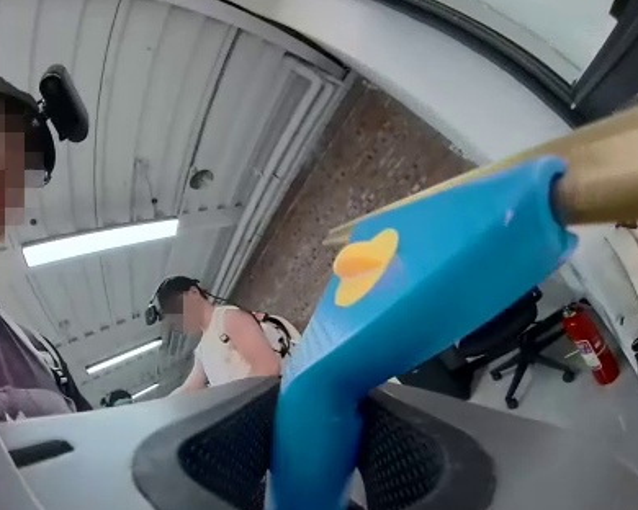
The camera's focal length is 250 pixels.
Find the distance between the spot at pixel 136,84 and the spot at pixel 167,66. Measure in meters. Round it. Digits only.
0.22
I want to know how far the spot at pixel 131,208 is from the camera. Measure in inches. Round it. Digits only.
66
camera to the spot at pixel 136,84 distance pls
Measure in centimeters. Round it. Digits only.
113
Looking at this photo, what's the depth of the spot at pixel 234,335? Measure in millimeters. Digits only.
911
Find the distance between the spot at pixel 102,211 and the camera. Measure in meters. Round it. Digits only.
1.49
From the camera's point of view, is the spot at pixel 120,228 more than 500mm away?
Yes
